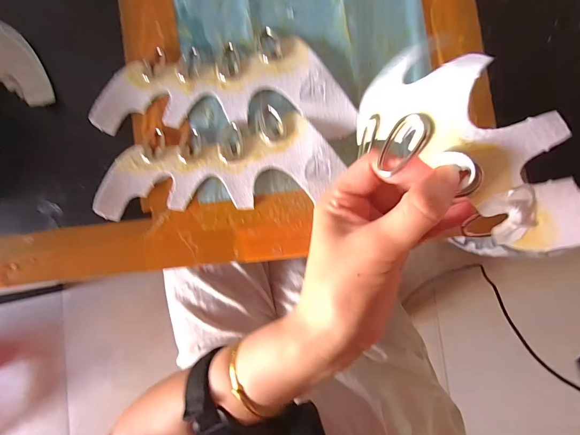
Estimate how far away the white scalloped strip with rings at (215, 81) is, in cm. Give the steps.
Endpoints: (91, 107), (357, 112)
Actual span ≈ 22.4 cm
Apparent span = √((357 - 91)² + (112 - 107)²) = 266 px
Focal length ≈ 320 px
Distance from the camera = focal length × actual span / apparent span = 320 × 22.4 / 266 = 26.9 cm
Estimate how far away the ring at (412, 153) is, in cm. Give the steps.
Endpoints: (427, 116), (377, 171)
Actual span ≈ 3.9 cm
Apparent span = √((427 - 377)² + (171 - 116)²) = 74 px
Distance from the camera = focal length × actual span / apparent span = 320 × 3.9 / 74 = 16.9 cm
